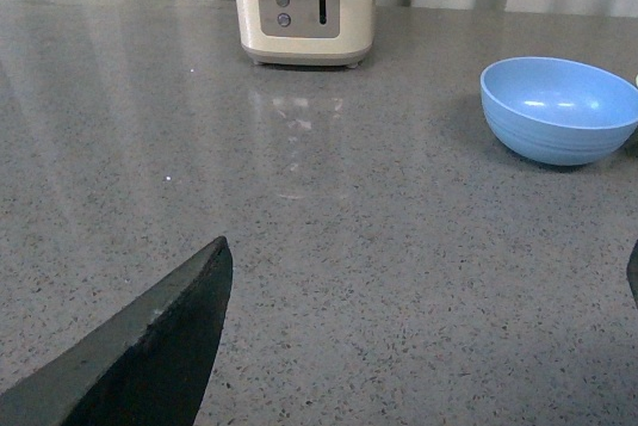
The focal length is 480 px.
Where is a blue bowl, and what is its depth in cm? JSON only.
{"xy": [563, 110], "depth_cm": 44.6}
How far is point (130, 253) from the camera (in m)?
0.30
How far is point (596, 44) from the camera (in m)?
0.67
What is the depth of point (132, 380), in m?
0.07
